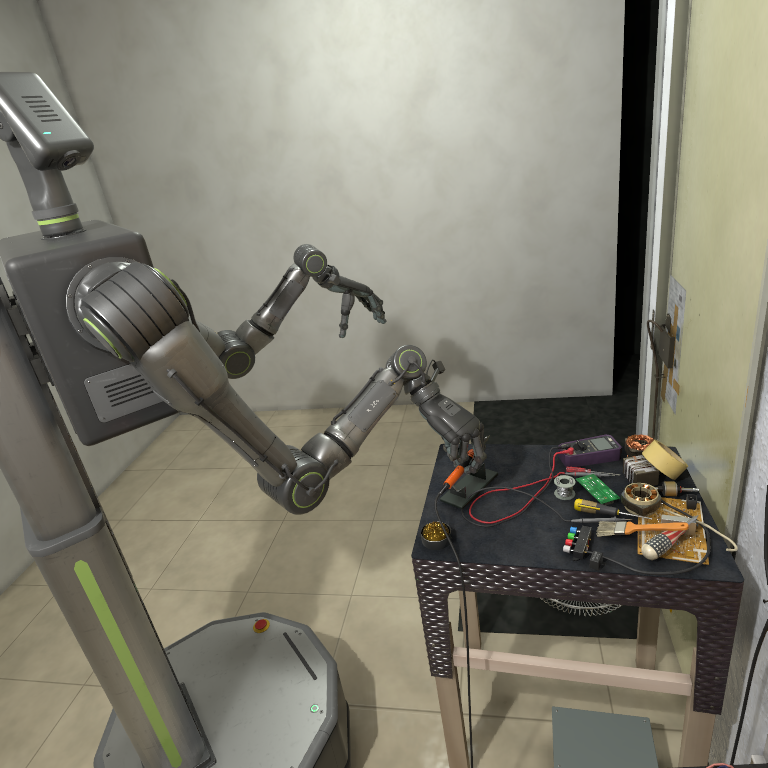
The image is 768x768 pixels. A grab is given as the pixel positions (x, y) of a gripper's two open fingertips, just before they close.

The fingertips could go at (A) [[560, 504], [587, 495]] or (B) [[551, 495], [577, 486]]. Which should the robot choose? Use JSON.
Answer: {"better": "B", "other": "slips"}

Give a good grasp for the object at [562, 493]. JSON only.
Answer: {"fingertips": [[549, 490], [580, 492]]}

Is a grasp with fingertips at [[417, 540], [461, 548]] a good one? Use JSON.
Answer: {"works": true}

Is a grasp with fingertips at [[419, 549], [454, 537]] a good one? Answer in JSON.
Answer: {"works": true}

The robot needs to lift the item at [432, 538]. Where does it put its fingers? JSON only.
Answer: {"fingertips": [[417, 544], [451, 533]]}

